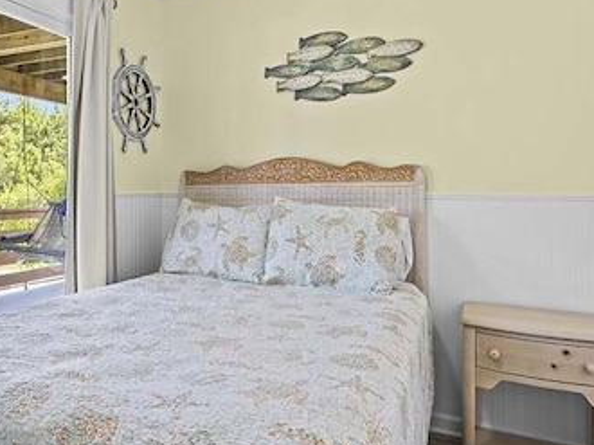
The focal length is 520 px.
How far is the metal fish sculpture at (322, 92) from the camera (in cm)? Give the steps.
Endpoints: (293, 92), (344, 92)
Actual span ≈ 29.3 cm
Span in pixels = 344 - 293 = 51 px
Distance from the camera = focal length · actual span / span in pixels = 520 · 29.3 / 51 = 298.7 cm
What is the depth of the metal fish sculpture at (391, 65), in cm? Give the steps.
Endpoints: (365, 65), (412, 63)
Actual span ≈ 25.5 cm
Span in pixels = √((412 - 365)² + (65 - 63)²) = 47 px
Distance from the camera = focal length · actual span / span in pixels = 520 · 25.5 / 47 = 282.1 cm
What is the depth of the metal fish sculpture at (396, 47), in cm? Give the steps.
Endpoints: (369, 50), (423, 46)
Actual span ≈ 28.6 cm
Span in pixels = √((423 - 369)² + (50 - 46)²) = 54 px
Distance from the camera = focal length · actual span / span in pixels = 520 · 28.6 / 54 = 275.4 cm
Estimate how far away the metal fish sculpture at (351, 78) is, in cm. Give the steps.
Endpoints: (324, 81), (371, 72)
Actual span ≈ 27.1 cm
Span in pixels = √((371 - 324)² + (81 - 72)²) = 48 px
Distance from the camera = focal length · actual span / span in pixels = 520 · 27.1 / 48 = 293.6 cm
